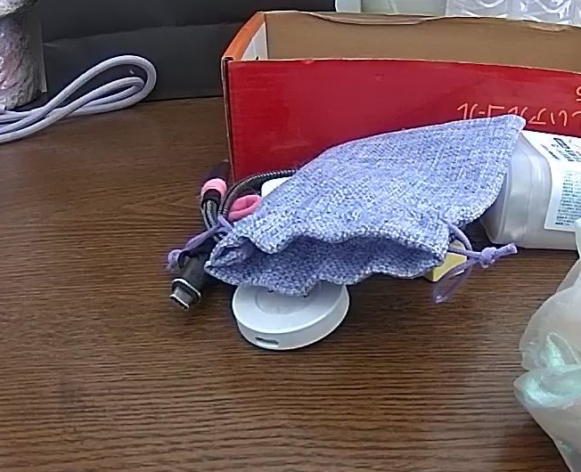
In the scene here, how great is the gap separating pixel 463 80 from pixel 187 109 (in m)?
0.27

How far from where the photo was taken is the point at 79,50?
551 millimetres

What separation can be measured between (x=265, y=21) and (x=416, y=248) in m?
0.37

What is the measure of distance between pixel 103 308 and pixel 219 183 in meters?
0.08

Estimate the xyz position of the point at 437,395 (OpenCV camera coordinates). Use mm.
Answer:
(46, 49, 199)

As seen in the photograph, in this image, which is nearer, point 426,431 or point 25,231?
point 426,431

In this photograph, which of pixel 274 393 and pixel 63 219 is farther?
pixel 63 219

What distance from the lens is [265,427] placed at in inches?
7.47

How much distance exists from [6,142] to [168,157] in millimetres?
166

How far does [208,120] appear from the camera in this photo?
49.5 centimetres

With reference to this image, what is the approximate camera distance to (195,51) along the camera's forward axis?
0.55 m

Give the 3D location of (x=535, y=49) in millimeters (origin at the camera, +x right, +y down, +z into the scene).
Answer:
(202, -167, 528)

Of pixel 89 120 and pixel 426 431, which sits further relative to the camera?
pixel 89 120

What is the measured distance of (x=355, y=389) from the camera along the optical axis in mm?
205

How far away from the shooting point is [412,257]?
7.70 inches

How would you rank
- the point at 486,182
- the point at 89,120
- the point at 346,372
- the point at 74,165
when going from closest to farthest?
the point at 346,372 → the point at 486,182 → the point at 74,165 → the point at 89,120

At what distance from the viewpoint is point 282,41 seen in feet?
1.75

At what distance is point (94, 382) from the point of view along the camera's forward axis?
0.21 metres

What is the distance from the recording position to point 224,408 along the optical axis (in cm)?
19.9

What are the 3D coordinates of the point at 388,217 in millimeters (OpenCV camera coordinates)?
(30, -6, 205)

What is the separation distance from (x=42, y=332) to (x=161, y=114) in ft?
1.01

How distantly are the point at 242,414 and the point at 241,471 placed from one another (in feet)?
0.08

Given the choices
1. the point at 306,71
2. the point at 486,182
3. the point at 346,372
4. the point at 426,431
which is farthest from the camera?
the point at 306,71
